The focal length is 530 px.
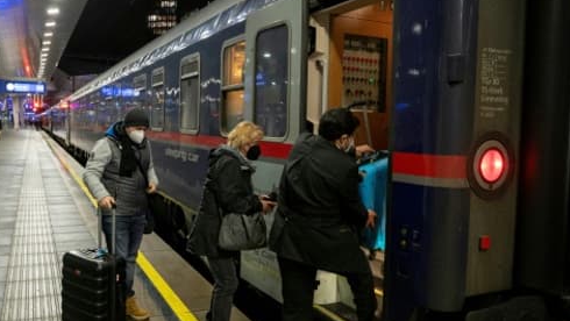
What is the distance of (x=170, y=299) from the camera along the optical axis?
483 centimetres

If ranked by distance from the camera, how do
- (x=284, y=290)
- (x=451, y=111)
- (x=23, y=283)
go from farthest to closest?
(x=23, y=283), (x=284, y=290), (x=451, y=111)

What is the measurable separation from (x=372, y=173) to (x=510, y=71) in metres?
1.16

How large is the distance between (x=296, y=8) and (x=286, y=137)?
0.95m

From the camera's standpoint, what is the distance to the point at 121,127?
13.8 ft

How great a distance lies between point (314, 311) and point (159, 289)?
186 centimetres

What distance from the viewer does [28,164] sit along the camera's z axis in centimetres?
1725

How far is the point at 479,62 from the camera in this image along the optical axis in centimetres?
269

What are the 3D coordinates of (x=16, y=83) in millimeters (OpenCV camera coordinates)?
(-16504, -4745, 31148)

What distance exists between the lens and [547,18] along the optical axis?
2704 mm

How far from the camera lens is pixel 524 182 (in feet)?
9.49

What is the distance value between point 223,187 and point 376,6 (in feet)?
7.28

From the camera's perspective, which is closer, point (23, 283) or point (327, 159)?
point (327, 159)

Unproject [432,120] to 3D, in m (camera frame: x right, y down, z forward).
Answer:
(0.73, -0.20, 2.69)

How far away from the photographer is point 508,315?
281 cm

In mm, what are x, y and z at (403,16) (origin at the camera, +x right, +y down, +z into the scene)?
(631, -773, 2836)

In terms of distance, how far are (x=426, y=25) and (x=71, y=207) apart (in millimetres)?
8280

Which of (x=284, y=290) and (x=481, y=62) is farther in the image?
(x=284, y=290)

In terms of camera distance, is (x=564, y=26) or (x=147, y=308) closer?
(x=564, y=26)

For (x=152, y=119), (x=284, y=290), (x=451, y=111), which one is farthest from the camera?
(x=152, y=119)

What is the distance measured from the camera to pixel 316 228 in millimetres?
3080

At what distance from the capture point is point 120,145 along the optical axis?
420cm

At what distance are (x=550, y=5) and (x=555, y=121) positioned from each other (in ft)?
1.90
